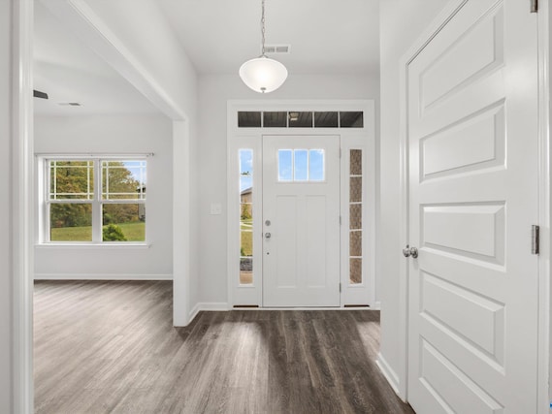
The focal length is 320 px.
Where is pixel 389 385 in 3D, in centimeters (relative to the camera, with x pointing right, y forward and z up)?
(75, 209, -118)

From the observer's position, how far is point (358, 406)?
6.13 feet

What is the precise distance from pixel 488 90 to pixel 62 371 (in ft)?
10.1

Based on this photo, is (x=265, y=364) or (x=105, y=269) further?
(x=105, y=269)

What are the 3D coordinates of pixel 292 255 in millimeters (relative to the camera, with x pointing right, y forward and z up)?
(195, 3719, -569)

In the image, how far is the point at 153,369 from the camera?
2.32 metres

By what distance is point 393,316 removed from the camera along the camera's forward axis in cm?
211

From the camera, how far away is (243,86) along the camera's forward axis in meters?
3.69

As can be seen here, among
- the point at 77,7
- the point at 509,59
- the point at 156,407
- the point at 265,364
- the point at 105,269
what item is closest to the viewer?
the point at 509,59

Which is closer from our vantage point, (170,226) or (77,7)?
(77,7)

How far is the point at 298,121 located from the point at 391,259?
7.11 ft

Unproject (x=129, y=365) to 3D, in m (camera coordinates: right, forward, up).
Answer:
(-1.10, 2.40, -1.19)

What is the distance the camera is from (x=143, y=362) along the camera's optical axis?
2.44 m

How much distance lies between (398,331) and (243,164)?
2439 mm

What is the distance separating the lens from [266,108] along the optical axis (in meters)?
3.70

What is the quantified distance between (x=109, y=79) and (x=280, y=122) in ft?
7.03

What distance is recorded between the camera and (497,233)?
115cm

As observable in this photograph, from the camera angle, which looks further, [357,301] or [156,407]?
[357,301]

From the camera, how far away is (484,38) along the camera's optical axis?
1196 mm

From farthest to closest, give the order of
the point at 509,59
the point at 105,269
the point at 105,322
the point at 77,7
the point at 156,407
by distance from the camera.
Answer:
the point at 105,269 → the point at 105,322 → the point at 156,407 → the point at 77,7 → the point at 509,59

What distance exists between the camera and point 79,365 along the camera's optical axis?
241cm

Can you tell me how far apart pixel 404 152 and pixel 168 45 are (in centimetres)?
217

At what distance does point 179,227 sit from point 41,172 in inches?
149
